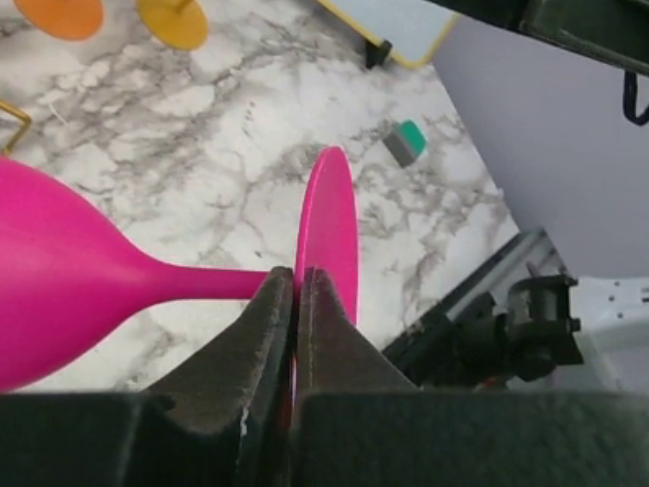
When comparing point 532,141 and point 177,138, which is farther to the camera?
point 532,141

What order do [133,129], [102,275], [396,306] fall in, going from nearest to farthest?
[102,275]
[133,129]
[396,306]

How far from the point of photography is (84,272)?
16.9cm

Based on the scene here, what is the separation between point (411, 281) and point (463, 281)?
9.9 centimetres

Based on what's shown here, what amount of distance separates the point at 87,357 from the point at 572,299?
42.5cm

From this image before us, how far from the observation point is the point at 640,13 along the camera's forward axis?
0.241 m

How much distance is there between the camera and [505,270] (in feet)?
2.753

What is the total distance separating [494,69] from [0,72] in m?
0.657

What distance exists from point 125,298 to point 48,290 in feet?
0.064

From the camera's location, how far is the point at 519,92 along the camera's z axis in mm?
885

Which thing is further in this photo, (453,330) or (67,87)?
(453,330)

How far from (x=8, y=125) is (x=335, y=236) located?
14.37 inches

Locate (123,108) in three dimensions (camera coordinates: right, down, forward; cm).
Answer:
(-16.6, -11.2, 52.4)

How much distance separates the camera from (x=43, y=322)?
0.164m

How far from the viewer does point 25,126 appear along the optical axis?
43.1 centimetres

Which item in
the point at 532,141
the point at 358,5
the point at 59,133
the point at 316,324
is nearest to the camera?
the point at 316,324

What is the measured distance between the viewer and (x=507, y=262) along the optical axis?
2.781ft

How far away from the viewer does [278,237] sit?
594mm

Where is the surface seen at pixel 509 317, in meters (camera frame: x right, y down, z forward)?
(0.184, 0.073, 0.640)

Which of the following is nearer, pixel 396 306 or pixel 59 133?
pixel 59 133

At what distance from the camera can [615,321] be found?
1.874ft

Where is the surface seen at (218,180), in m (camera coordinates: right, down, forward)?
(-0.094, -0.056, 0.568)

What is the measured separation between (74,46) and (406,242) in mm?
397
